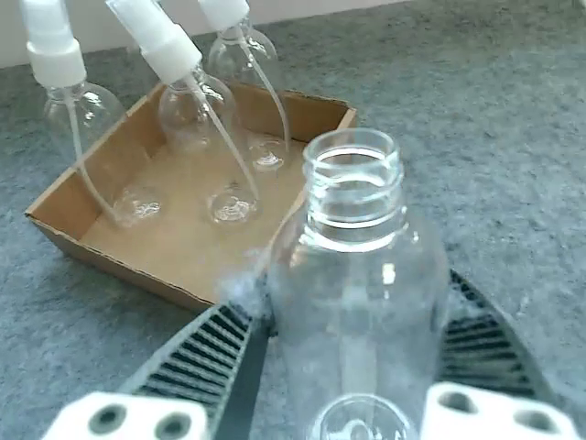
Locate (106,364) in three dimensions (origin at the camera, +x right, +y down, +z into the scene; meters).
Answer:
(-0.100, 0.078, 0.224)

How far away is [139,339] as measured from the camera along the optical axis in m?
0.231

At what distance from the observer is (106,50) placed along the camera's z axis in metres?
0.429

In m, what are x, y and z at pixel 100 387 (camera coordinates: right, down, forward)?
(-0.100, 0.087, 0.216)

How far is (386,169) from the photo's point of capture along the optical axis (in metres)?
0.095

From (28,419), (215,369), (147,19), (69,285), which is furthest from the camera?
(69,285)

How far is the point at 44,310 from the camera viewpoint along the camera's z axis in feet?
0.818

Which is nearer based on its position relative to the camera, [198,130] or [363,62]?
[198,130]

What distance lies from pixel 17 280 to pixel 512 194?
1.044 feet

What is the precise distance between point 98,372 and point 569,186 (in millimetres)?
297

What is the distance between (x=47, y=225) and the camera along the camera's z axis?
24.1 cm

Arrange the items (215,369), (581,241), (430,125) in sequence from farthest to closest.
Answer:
(430,125) > (581,241) > (215,369)

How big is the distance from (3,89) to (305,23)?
0.307m

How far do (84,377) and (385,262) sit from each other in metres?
0.194

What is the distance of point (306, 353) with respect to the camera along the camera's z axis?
0.113 meters

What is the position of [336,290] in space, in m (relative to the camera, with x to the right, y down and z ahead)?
(0.011, 0.017, 0.102)

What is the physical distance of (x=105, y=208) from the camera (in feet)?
0.886

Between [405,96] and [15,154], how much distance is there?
323 mm

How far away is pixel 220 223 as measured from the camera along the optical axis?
27.2cm

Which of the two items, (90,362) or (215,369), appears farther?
(90,362)

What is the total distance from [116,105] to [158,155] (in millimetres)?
88

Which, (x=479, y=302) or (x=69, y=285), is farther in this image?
(x=69, y=285)

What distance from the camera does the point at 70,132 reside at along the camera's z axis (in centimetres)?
22.2
